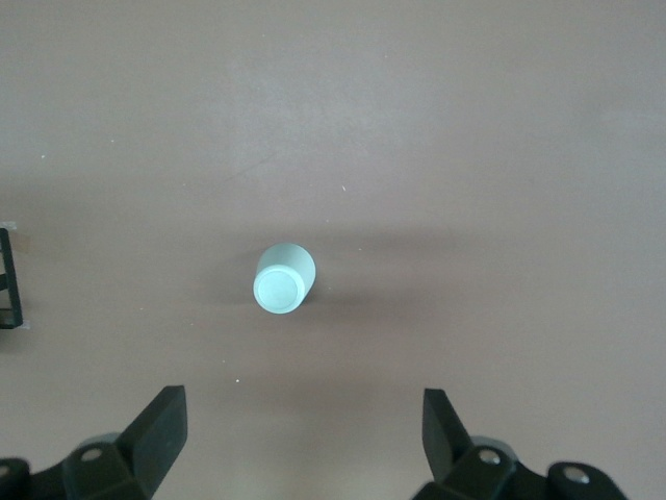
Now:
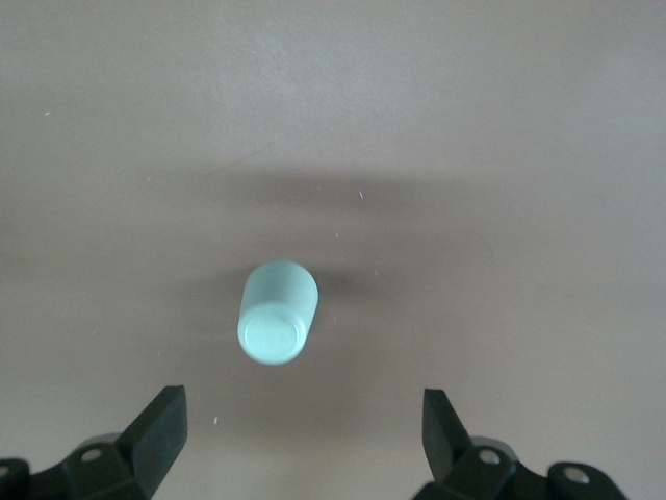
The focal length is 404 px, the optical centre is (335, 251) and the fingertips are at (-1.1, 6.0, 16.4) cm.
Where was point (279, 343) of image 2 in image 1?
[284, 296]
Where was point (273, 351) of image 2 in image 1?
[280, 302]
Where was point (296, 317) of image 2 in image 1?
[297, 276]
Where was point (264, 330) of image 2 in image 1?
[273, 287]
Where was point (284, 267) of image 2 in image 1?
[288, 246]
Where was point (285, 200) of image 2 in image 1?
[287, 195]
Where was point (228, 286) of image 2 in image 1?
[244, 265]
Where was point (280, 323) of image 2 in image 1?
[285, 281]
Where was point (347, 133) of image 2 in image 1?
[329, 142]
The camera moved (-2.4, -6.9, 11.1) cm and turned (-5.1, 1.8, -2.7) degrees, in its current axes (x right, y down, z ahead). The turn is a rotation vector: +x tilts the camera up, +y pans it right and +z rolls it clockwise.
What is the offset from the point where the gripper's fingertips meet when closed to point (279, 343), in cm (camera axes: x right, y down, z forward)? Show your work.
Same point in image 1: (284, 296)
Lens distortion: small
Corrected for the turn = (284, 296) rotated by (5.1, -1.8, 2.7) degrees = (270, 257)
Shift in y = 257 - 343 = -86 px
Pixels from centre = 257 - 251 = 6 px
Depth = (focal length * move down - pixels from centre * move ahead) / shift = (404 * (-6.9) - 6 * 11.1) / (-86) = (-2787.6 - 66.6) / (-86) = -2854.2 / (-86) = 33.2 cm
Right of the camera = (x - centre x) * depth / focal length = (279 - 335) * 33.2 / 404 = -4.6 cm
Down from the camera = (y - centre y) * depth / focal length = (343 - 251) * 33.2 / 404 = 7.6 cm
Offset = (right, down, depth) - fingertips = (-4.6, 7.6, 33.2) - (-1.1, 6.0, 16.4) = (-3.5, 1.6, 16.8) cm
If I closed now, would that point be between the fingertips? no
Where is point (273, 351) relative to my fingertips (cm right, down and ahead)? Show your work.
Same point in image 1: (280, 302)
Lens distortion: small
Corrected for the turn = (280, 302) rotated by (5.1, -1.8, 2.7) degrees = (266, 263)
Shift in y = 263 - 351 = -88 px
Pixels from centre = 263 - 251 = 12 px
Depth = (focal length * move down - pixels from centre * move ahead) / shift = (404 * (-6.9) - 12 * 11.1) / (-88) = (-2787.6 - 133.2) / (-88) = -2920.8 / (-88) = 33.2 cm
Right of the camera = (x - centre x) * depth / focal length = (273 - 335) * 33.2 / 404 = -5.1 cm
Down from the camera = (y - centre y) * depth / focal length = (351 - 251) * 33.2 / 404 = 8.2 cm
Offset = (right, down, depth) - fingertips = (-5.1, 8.2, 33.2) - (-1.1, 6.0, 16.4) = (-4.0, 2.2, 16.8) cm
If I closed now, would that point be between the fingertips? no
